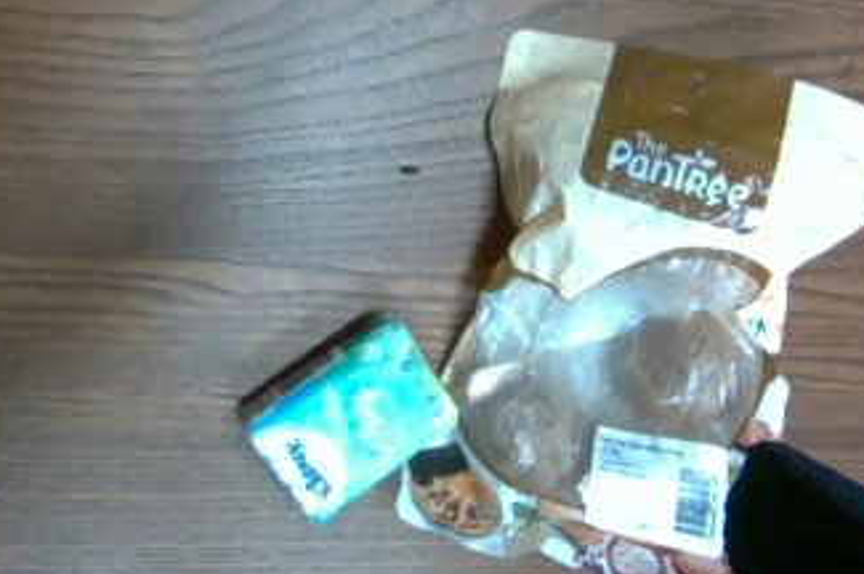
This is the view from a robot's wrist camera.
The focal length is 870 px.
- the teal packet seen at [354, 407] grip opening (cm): 7
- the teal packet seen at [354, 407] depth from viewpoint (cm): 34
